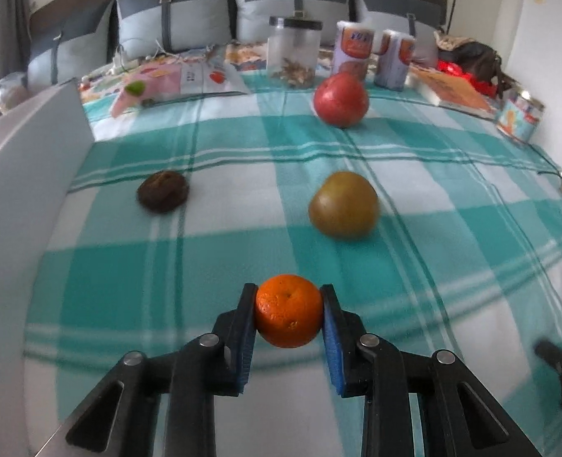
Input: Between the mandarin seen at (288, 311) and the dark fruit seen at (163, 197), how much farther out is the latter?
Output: 3.2 inches.
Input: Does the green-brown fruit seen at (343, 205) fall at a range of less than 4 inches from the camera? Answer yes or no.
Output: No.
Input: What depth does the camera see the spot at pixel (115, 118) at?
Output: 12.0 inches.
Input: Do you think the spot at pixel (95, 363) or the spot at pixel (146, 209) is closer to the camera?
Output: The spot at pixel (95, 363).
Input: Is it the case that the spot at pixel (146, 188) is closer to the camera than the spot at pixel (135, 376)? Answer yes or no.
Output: No.
